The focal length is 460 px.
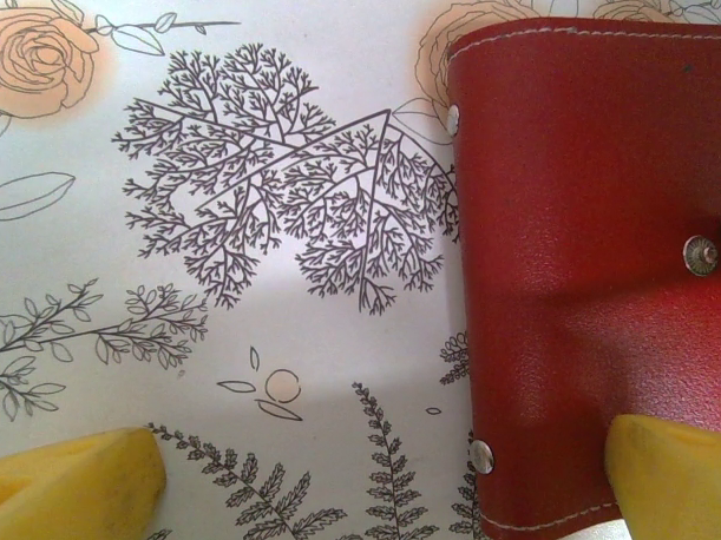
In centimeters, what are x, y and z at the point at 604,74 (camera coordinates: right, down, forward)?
(5.1, -4.1, 9.4)

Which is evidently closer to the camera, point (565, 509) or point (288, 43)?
point (565, 509)

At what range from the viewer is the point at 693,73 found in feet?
0.322

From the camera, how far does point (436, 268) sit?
0.348 ft

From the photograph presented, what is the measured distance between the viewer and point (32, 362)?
0.094 m

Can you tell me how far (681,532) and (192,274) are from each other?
0.327 feet

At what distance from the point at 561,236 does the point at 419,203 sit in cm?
3.2

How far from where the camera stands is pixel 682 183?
0.095 meters

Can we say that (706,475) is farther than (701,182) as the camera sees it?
No

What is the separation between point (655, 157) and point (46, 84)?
132mm

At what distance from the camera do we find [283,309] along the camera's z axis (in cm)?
10.1

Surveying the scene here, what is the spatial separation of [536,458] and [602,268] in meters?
0.040

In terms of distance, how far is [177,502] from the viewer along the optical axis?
3.69 inches

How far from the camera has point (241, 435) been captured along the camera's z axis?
9.7 cm

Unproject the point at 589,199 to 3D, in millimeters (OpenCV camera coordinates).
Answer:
(46, -14, 92)

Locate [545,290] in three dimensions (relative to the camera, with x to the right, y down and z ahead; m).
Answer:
(0.036, 0.004, 0.090)

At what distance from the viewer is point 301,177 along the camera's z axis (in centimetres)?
10.5

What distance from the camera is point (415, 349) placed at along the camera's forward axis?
103 mm

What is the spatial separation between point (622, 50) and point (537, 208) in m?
0.040

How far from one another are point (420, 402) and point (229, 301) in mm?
48

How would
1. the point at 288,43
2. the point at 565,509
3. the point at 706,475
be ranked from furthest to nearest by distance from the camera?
the point at 288,43
the point at 565,509
the point at 706,475

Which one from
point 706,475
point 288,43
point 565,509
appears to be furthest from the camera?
point 288,43
